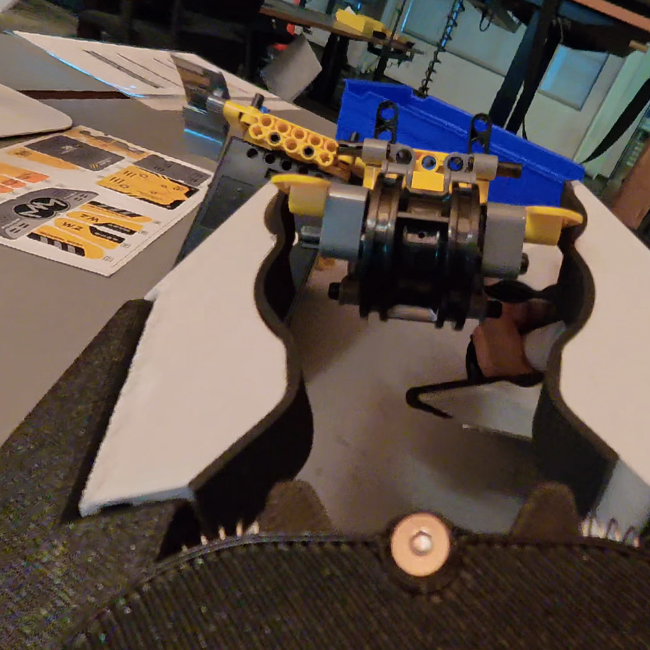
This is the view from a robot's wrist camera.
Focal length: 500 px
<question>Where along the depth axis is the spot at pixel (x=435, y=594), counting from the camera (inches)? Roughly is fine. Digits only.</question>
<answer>2</answer>
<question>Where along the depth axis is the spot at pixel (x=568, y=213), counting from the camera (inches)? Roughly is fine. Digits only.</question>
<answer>4</answer>
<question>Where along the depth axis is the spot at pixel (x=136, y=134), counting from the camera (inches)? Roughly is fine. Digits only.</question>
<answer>19</answer>
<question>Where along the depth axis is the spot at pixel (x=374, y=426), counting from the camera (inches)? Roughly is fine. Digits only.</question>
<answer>10</answer>
